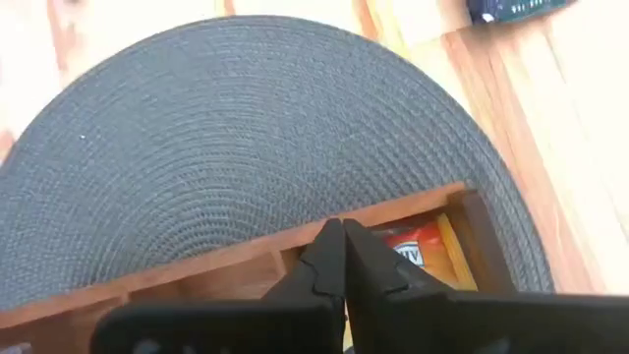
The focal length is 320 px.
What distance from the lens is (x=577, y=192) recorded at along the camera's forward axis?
0.164 meters

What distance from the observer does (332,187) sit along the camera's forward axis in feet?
0.602

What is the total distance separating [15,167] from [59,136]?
41mm

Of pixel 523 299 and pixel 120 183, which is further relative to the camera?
pixel 120 183

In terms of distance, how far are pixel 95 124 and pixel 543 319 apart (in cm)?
25.6

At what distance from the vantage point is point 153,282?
0.146m

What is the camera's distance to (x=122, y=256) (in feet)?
0.667

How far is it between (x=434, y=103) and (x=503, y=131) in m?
0.040

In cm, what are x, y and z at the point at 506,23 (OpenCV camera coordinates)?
(11.0, -8.8, 17.8)

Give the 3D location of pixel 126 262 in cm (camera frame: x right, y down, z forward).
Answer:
(-11.8, 5.3, 20.2)

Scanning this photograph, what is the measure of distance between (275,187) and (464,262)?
0.353ft

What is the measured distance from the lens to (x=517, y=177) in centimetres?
16.9

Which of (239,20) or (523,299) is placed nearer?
(523,299)

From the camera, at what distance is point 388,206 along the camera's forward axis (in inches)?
5.05

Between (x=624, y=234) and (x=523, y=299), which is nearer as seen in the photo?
(x=523, y=299)

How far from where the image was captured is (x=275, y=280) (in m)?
0.177

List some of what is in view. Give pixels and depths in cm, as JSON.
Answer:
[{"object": "orange sachet", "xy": [422, 249], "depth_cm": 12.8}]

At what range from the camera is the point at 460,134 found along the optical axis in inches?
6.88
